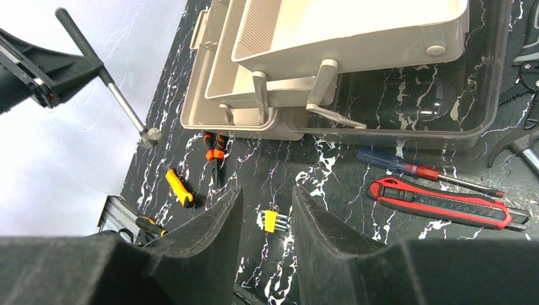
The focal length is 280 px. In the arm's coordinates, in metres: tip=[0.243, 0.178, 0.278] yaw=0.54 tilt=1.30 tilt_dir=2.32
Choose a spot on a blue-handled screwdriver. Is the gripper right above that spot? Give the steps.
Blue-handled screwdriver: pixel (381, 159)
Spot straight below the gripper: (388, 225)
Error right in the picture ≈ 0.008 m, after correcting for the viewing angle (in raw pixels, the point is left of the landing spot)
Error up in the picture ≈ 0.083 m
Picture right, in the arm's axes = (cos(yaw), sin(yaw)) = (cos(0.54), sin(0.54)) = (0.858, 0.514)
Picture up, in the arm's axes = (-sin(yaw), cos(yaw)) = (-0.514, 0.858)
Move = error right · picture right + error up · picture up = 0.008 · (0.858, 0.514) + 0.083 · (-0.514, 0.858) = (-0.036, 0.075) m
New position = tip + move = (0.243, 0.178) + (-0.036, 0.075) = (0.207, 0.253) m
Distance to move = √((-0.036)² + 0.075²) = 0.083 m
Lined up (within 0.02 m)? 0.083 ≥ 0.02, so no
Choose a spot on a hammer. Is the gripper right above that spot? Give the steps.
Hammer: pixel (519, 141)
Spot straight below the gripper: (388, 225)
Error right in the picture ≈ 0.147 m
Error up in the picture ≈ 0.072 m
Picture right, in the arm's axes = (cos(yaw), sin(yaw)) = (cos(0.54), sin(0.54)) = (0.858, 0.514)
Picture up, in the arm's axes = (-sin(yaw), cos(yaw)) = (-0.514, 0.858)
Move = error right · picture right + error up · picture up = 0.147 · (0.858, 0.514) + 0.072 · (-0.514, 0.858) = (0.089, 0.137) m
New position = tip + move = (0.243, 0.178) + (0.089, 0.137) = (0.332, 0.315) m
Distance to move = √(0.089² + 0.137²) = 0.163 m
Lined up (within 0.02 m)? 0.163 ≥ 0.02, so no
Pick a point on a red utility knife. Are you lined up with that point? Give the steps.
Red utility knife: pixel (468, 209)
Spot straight below the gripper: (388, 225)
Error right in the picture ≈ 0.089 m
Error up in the picture ≈ 0.008 m
Picture right, in the arm's axes = (cos(yaw), sin(yaw)) = (cos(0.54), sin(0.54)) = (0.858, 0.514)
Picture up, in the arm's axes = (-sin(yaw), cos(yaw)) = (-0.514, 0.858)
Move = error right · picture right + error up · picture up = 0.089 · (0.858, 0.514) + 0.008 · (-0.514, 0.858) = (0.072, 0.053) m
New position = tip + move = (0.243, 0.178) + (0.072, 0.053) = (0.315, 0.231) m
Distance to move = √(0.072² + 0.053²) = 0.089 m
Lined up (within 0.02 m)? 0.089 ≥ 0.02, so no
